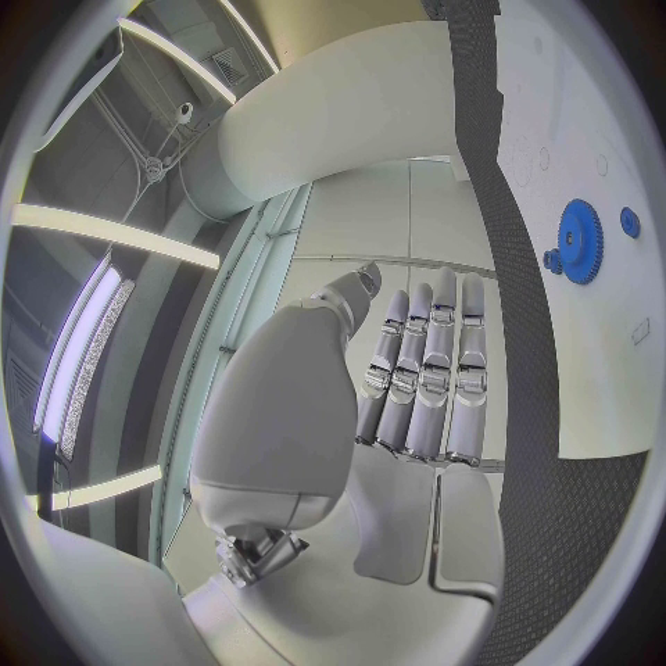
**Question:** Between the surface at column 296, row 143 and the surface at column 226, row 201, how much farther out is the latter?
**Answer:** around 41.0cm

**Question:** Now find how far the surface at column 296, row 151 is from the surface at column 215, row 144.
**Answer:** around 68.4cm

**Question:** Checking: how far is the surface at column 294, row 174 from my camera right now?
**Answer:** around 129.8cm

